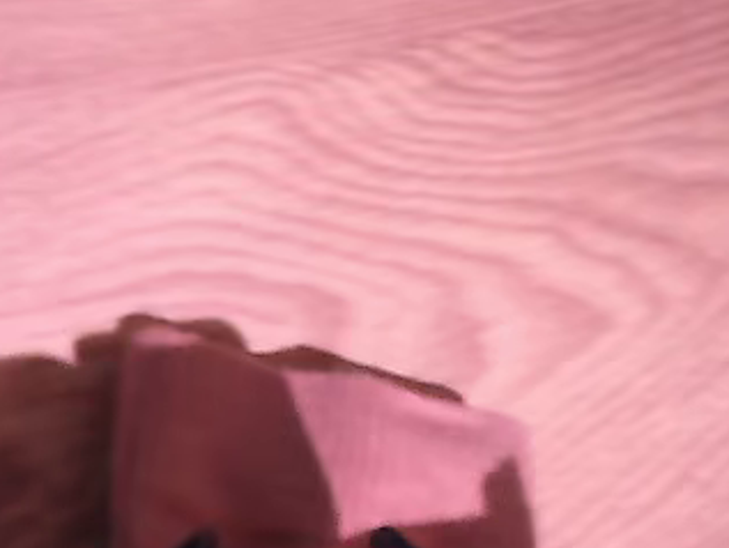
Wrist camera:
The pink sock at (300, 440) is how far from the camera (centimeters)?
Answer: Roughly 16 centimeters.
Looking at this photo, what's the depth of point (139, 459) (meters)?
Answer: 0.16 meters from the camera.
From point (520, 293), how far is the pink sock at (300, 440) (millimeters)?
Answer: 62 millimeters or so.
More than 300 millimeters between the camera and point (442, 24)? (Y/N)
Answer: N
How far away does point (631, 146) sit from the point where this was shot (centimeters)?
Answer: I'd estimate 23 centimeters.
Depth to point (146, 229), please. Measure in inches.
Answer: The depth is 7 inches.
